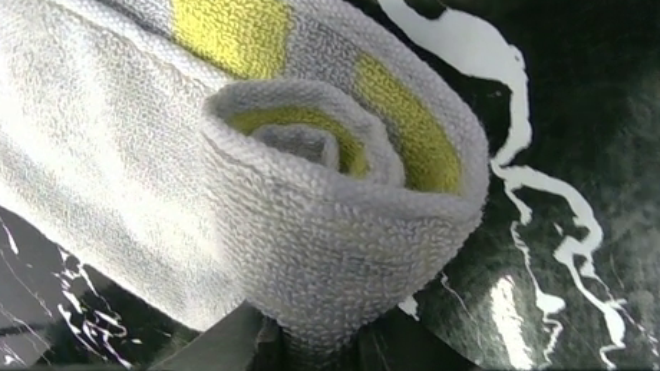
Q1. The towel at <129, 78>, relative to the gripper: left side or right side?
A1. For the towel at <129, 78>, it's left.

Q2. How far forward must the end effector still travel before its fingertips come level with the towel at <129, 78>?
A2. The towel at <129, 78>: 3.6 cm.

